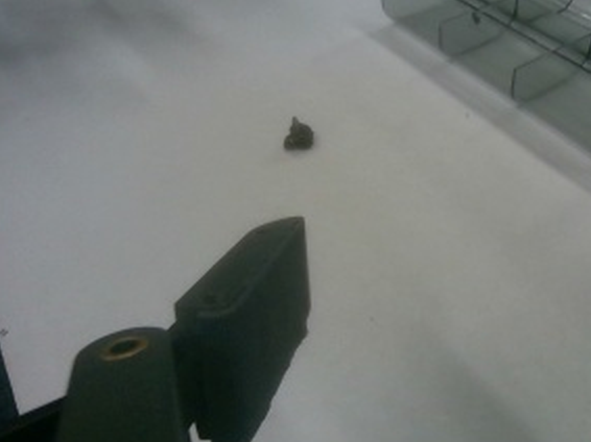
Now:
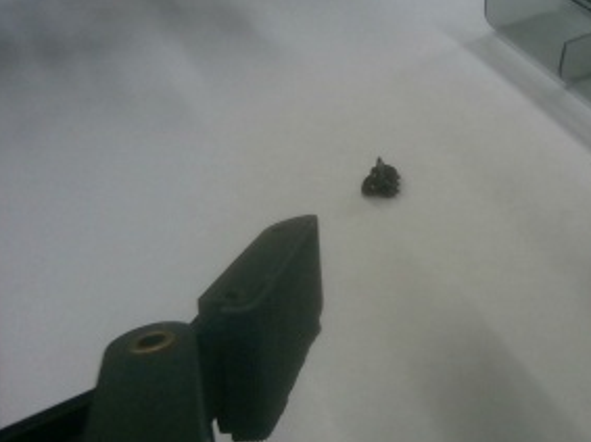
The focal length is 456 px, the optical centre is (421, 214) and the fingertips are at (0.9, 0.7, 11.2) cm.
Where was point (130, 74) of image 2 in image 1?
[81, 71]
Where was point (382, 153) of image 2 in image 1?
[299, 115]
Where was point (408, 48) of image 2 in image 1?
[321, 39]
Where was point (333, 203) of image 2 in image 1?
[261, 160]
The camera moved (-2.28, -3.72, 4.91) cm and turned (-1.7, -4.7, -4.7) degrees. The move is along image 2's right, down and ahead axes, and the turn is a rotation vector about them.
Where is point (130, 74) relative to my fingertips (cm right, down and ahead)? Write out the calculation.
Same point in image 1: (81, 71)
Lens distortion: small
With the camera's turn undone = (81, 71) rotated by (1.7, 4.7, 4.7) degrees = (145, 39)
Parallax in y = 39 − 74 = -35 px
Pixels from centre = 39 − 214 = -175 px
Depth = (focal length × move down − pixels from centre × move ahead) ÷ parallax = (456 × (-3.72) − (-175) × 4.91) ÷ (-35) = (-1696.32 − (-859.25)) ÷ (-35) = -837.07 ÷ (-35) = 23.9 cm
Right of the camera ≈ -15.4 cm
Down from the camera ≈ -7.5 cm
Offset = (right, down, depth) − fingertips = (-15.4, -7.5, 23.9) − (0.9, 0.7, 11.2) = (-16.3, -8.2, 12.7) cm
Would closing now pinch that exact spot? no
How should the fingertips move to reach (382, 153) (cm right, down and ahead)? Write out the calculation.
Same point in image 1: (299, 115)
Lens distortion: small
With the camera's turn undone = (299, 115) rotated by (1.7, 4.7, 4.7) degrees = (346, 95)
Parallax in y = 95 − 153 = -58 px
Pixels from centre = 95 − 214 = -119 px
Depth = (focal length × move down − pixels from centre × move ahead) ÷ parallax = (456 × (-3.72) − (-119) × 4.91) ÷ (-58) = (-1696.32 − (-584.29)) ÷ (-58) = -1112.03 ÷ (-58) = 19.2 cm
Right of the camera = (x − centre x) × depth ÷ focal length = (382 − 421) × 19.2 ÷ 456 = -1.6 cm
Down from the camera = (y − centre y) × depth ÷ focal length = (153 − 214) × 19.2 ÷ 456 = -2.6 cm
Offset = (right, down, depth) − fingertips = (-1.6, -2.6, 19.2) − (0.9, 0.7, 11.2) = (-2.5, -3.3, 8.0) cm
Would closing now pinch that exact spot? no
